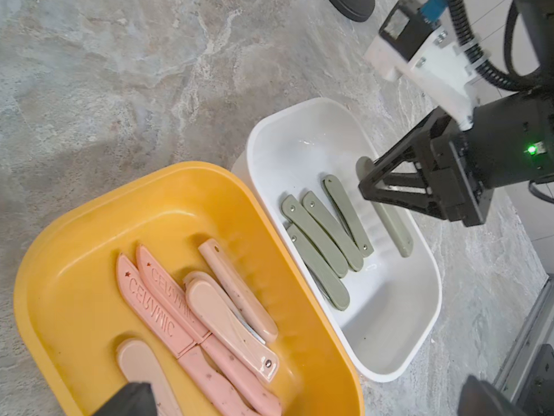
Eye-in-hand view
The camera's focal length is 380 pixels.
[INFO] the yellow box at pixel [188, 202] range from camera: 0.311 meters
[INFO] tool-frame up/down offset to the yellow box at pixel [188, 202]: Down 0.071 meters
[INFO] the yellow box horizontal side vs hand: Left
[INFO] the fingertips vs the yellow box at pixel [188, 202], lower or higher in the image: Lower
